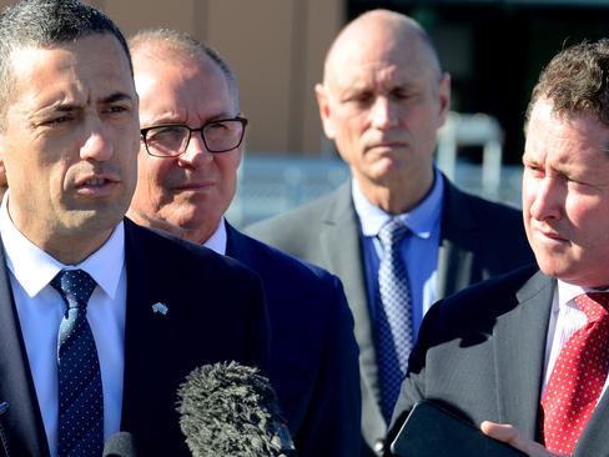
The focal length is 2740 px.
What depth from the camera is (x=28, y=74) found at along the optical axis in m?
6.01

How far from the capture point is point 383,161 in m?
10.7

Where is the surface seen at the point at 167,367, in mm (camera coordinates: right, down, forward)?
(-295, 300, 5901)

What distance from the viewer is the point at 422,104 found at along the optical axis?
35.9 feet

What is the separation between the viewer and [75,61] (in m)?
5.97

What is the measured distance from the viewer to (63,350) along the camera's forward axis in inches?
228

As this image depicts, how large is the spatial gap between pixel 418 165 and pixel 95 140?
16.0ft

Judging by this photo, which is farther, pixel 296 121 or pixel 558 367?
pixel 296 121

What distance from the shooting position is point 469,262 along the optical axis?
10.3m

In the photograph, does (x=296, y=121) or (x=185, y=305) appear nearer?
(x=185, y=305)

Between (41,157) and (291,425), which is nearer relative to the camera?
(41,157)

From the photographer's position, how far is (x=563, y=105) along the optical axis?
6.32 metres

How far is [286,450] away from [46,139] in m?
1.45

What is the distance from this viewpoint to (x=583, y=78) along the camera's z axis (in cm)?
630

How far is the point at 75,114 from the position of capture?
19.6ft

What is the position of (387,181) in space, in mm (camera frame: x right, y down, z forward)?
(324, -183, 10704)

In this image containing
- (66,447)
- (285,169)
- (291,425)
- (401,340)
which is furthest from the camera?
(285,169)

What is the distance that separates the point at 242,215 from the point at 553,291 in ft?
50.9

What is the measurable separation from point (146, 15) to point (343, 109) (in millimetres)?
20267

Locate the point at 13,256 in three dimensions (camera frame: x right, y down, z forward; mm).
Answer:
(-640, 62, 6014)

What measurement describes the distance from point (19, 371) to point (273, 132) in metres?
27.6

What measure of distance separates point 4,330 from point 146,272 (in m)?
0.53

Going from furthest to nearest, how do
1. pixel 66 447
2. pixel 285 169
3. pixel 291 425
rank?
pixel 285 169, pixel 291 425, pixel 66 447
